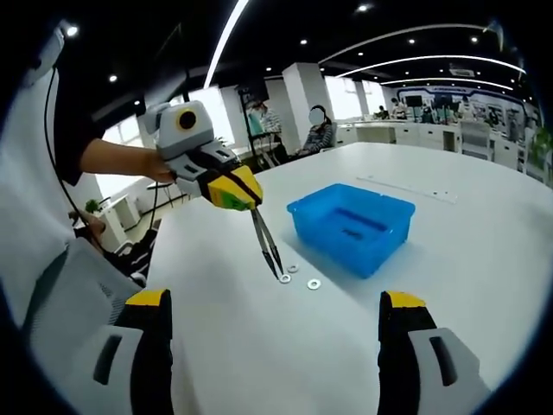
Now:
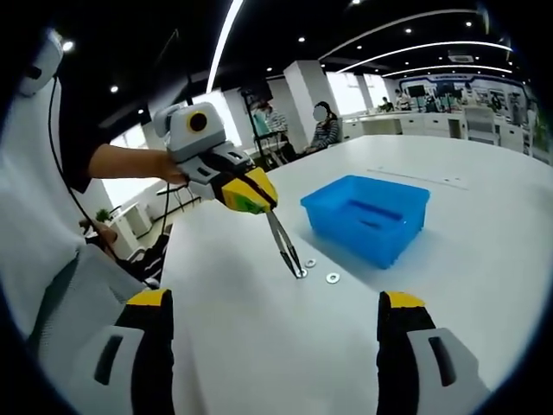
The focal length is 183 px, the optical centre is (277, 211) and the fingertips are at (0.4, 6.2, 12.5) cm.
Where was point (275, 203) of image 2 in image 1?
[260, 200]
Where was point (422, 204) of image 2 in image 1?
[406, 217]
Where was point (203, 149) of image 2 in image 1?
[191, 147]
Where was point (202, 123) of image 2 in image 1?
[191, 121]
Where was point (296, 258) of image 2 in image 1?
[279, 261]
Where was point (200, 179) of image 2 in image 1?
[188, 176]
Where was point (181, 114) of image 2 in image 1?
[171, 112]
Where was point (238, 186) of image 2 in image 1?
[224, 183]
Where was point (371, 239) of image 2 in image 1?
[354, 248]
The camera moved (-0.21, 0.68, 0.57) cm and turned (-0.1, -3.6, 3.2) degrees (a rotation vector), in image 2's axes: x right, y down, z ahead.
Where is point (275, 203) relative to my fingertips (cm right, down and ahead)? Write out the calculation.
Same point in image 1: (260, 200)
Lens distortion: small
Without the rotation = (260, 200) rotated by (0.1, 3.6, -3.2) degrees = (271, 200)
Shift in x = 271 - 275 = -4 px, too small to triangulate
Estimated depth: about 16.5 cm
Right of the camera = (x - centre x) * depth / focal length = (275 - 277) * 16.5 / 183 = -0.2 cm
Down from the camera = (y - centre y) * depth / focal length = (203 - 211) * 16.5 / 183 = -0.7 cm
Offset = (right, down, depth) - fingertips = (-0.2, -0.7, 16.5) - (0.4, 6.2, 12.5) = (-0.6, -6.9, 4.0) cm
Between the fingers? no
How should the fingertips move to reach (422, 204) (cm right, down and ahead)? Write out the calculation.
Same point in image 1: (406, 217)
Lens distortion: too large to triangulate
Estimated depth: about 16.6 cm
Right of the camera: about 17.1 cm
Down from the camera: about -0.8 cm
Offset = (right, down, depth) - fingertips = (17.1, -0.8, 16.6) - (0.4, 6.2, 12.5) = (16.7, -7.0, 4.1) cm
Between the fingers? no
